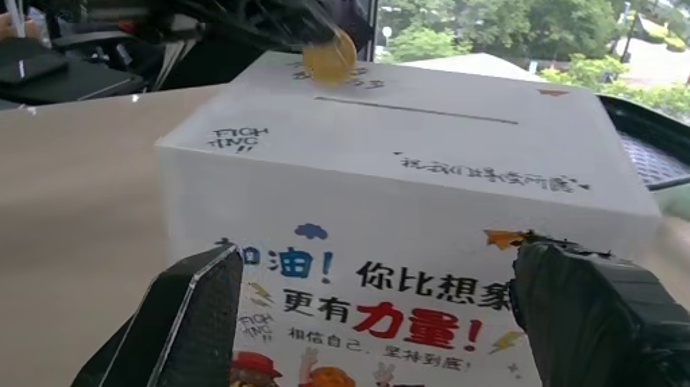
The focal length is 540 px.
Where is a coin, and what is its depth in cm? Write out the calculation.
Position in the image: (331, 58)
Endpoints: (310, 74), (355, 47)
Size in pixels = sqrt((355 - 310)**2 + (74 - 47)**2) = 52 px
Actual size ~ 2.4 cm
Distance from the camera = focal length * actual size / size in pixels = 540 * 2.4 / 52 = 24.9 cm
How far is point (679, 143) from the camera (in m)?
0.423
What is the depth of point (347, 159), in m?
0.178
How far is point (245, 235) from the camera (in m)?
0.194
